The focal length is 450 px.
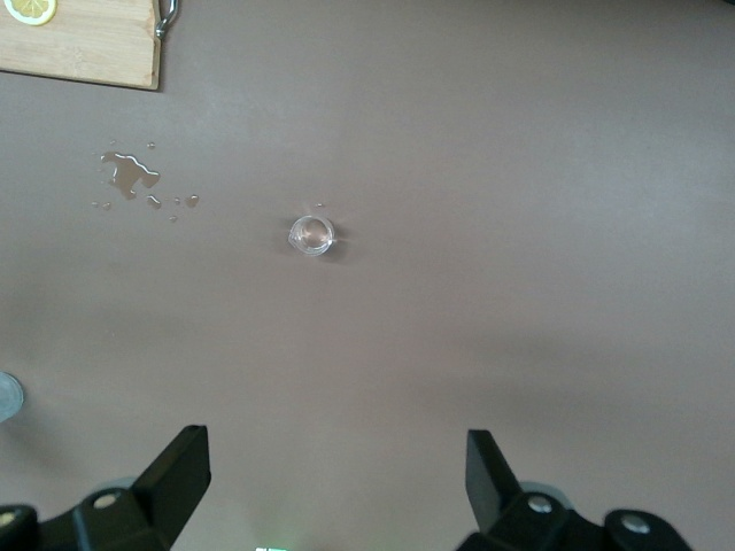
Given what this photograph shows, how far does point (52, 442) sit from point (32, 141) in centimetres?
42.8

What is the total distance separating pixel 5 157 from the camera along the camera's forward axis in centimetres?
57.7

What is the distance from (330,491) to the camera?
2.141 feet

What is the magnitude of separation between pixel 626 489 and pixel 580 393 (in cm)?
17.0

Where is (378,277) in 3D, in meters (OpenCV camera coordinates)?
(0.011, 0.000, 0.594)

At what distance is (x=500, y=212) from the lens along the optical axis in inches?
22.67

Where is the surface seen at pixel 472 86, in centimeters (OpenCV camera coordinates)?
(12.7, -23.7, 54.9)

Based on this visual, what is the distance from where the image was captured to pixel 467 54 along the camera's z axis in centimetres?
54.2

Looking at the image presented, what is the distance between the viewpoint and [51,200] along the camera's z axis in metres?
0.59

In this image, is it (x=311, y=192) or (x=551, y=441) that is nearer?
(x=311, y=192)

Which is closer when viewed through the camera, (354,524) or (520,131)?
(520,131)

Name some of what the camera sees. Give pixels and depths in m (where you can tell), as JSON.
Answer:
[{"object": "wooden cutting board", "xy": [80, 52], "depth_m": 0.535}, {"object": "small clear glass", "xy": [311, 234]}, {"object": "small wet spill", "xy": [132, 178], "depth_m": 0.578}]

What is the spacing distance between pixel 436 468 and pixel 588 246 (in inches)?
14.82

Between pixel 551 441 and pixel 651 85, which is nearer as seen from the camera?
pixel 651 85

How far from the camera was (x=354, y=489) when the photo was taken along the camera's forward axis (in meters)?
0.65

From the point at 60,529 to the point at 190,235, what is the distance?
0.53 m

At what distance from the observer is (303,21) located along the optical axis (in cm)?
54.0

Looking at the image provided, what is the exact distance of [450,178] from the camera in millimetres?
569
